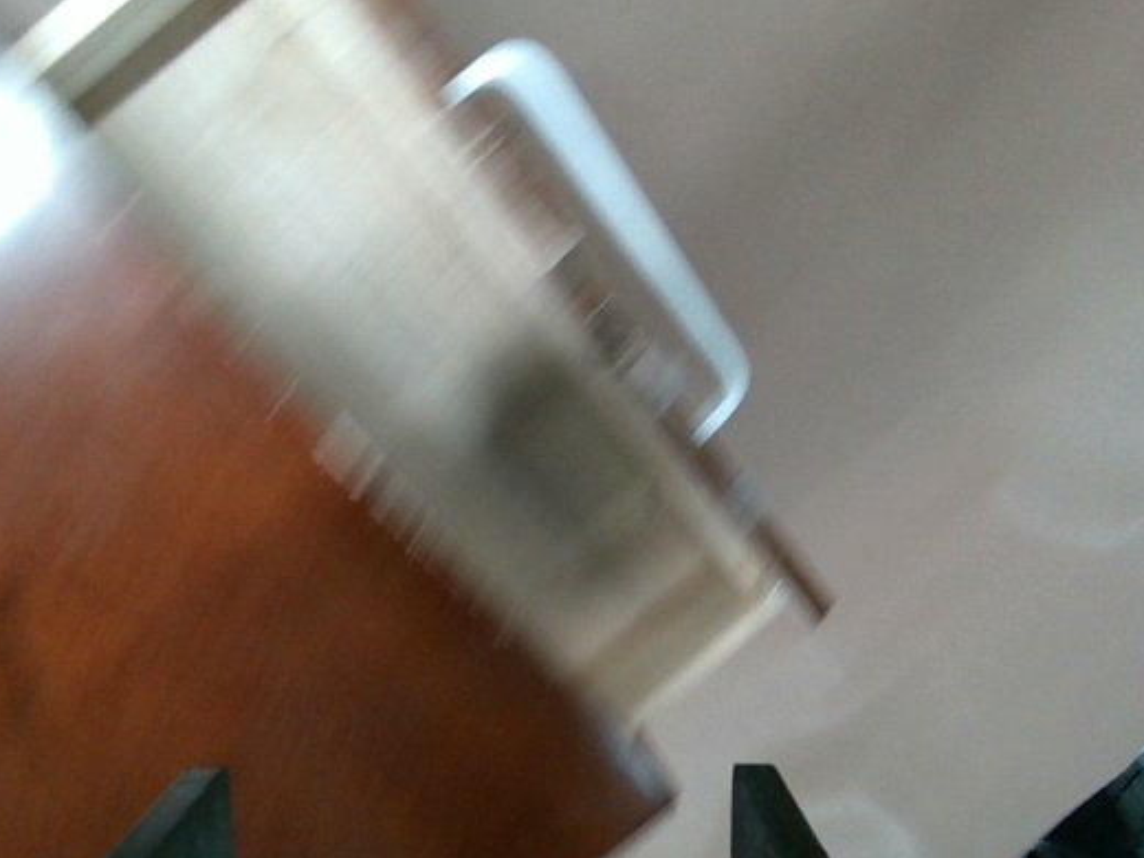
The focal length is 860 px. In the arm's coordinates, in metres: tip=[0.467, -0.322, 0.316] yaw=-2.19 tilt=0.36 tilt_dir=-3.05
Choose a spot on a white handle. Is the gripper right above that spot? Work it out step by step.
White handle: pixel (515, 71)
Going straight down, the gripper lands at: (413, 536)
Gap right in the picture ≈ 0.064 m
Gap up in the picture ≈ 0.145 m
Picture right, in the arm's axes = (cos(yaw), sin(yaw)) = (cos(-2.19), sin(-2.19)) = (-0.580, -0.814)
Picture up, in the arm's axes = (-sin(yaw), cos(yaw)) = (0.814, -0.580)
Move = gap right * picture right + gap up * picture up = 0.064 * (-0.580, -0.814) + 0.145 * (0.814, -0.580) = (0.081, -0.136) m
Target = tip + move = (0.467, -0.322) + (0.081, -0.136) = (0.548, -0.458) m
Distance to move = sqrt(0.081^2 + (-0.136)^2) = 0.158 m
Lined up (within 0.02 m)? 0.158 >= 0.02, so no
